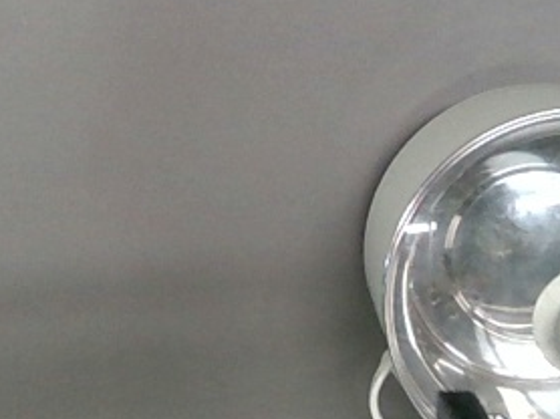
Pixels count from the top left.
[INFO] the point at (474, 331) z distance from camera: 23.7 inches
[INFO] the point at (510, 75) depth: 23.6 inches
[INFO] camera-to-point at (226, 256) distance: 25.3 inches
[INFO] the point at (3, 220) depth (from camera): 25.2 inches
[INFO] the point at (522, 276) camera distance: 23.5 inches
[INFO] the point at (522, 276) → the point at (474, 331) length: 2.1 inches
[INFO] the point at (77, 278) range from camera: 25.6 inches
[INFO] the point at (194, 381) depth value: 26.3 inches
